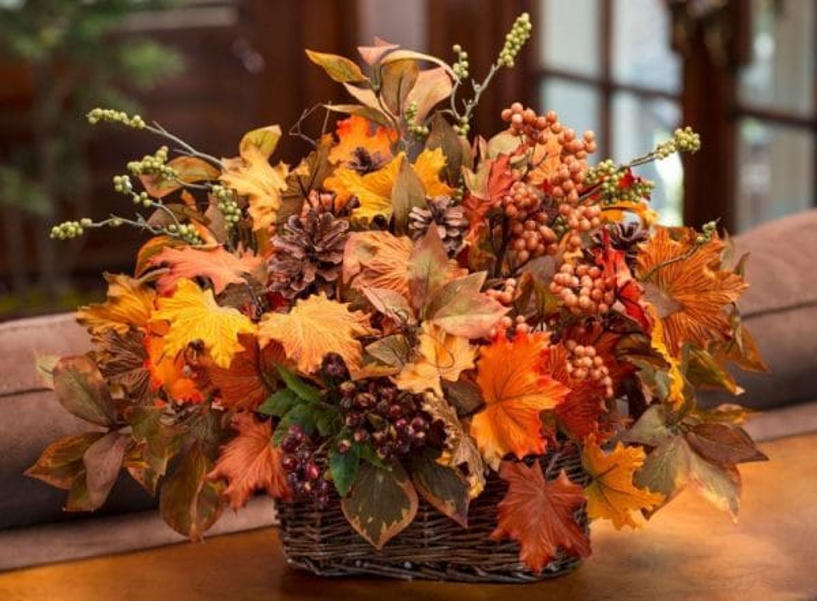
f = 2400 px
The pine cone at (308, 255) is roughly 0.07 metres across.
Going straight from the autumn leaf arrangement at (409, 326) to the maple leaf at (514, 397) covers 0.10 metres.
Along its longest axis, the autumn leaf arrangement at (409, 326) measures 0.56 metres.
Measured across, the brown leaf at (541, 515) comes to 0.09 metres.
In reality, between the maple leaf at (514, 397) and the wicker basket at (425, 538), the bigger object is the wicker basket.
